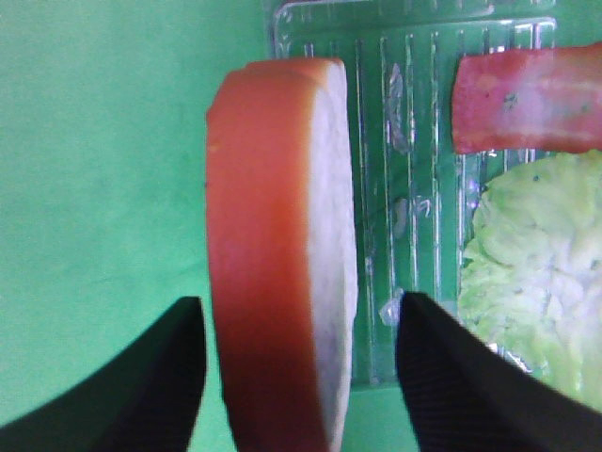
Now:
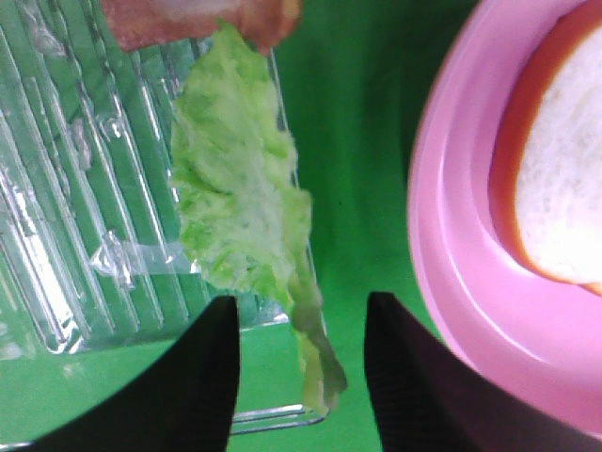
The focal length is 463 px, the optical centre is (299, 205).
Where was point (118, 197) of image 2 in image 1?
[414, 261]
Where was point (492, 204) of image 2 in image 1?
out of view
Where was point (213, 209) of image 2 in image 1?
[492, 277]
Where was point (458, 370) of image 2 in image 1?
on the gripper
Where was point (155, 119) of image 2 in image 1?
[462, 203]
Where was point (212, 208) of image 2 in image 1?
[491, 276]
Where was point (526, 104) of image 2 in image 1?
out of view
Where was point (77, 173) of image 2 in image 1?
[386, 240]
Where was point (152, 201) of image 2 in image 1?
[440, 267]
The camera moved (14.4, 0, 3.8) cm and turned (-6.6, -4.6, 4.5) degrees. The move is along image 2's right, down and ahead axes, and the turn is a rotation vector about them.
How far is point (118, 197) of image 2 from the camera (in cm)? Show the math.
Match in image 1: (414, 261)
Lens distortion: small
With the camera's turn undone = (414, 261) rotated by (6.6, 4.6, -4.5) degrees = (456, 197)
Disparity in x = 456 - 118 = 338 px
Pixels from centre = 456 - 299 = 157 px
Depth = (focal length * move right - pixels from centre * move ahead) / disparity = (463 * 14.4 - 157 * 3.8) / 338 = (6667.2 - 596.6) / 338 = 6070.6 / 338 = 18.0 cm
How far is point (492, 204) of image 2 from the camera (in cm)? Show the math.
Match in image 1: out of view, so can't triangulate
Depth by eye ~ 17.0 cm
